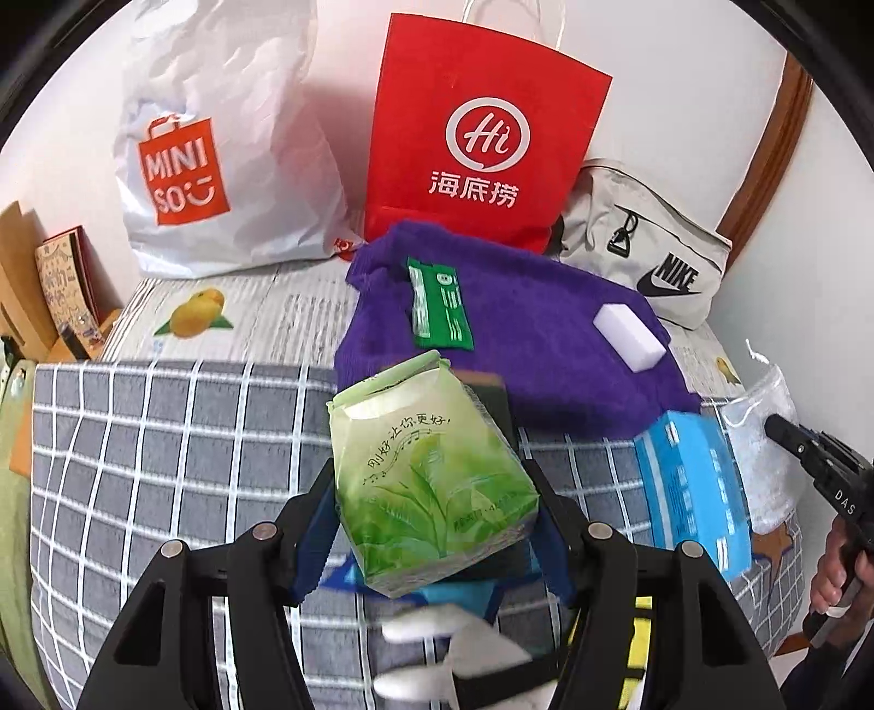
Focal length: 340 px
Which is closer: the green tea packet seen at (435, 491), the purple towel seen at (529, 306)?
green tea packet
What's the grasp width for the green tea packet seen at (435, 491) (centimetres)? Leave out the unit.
5.6
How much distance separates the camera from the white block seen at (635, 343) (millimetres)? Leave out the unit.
308
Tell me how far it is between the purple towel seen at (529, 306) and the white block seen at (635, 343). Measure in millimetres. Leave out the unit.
124
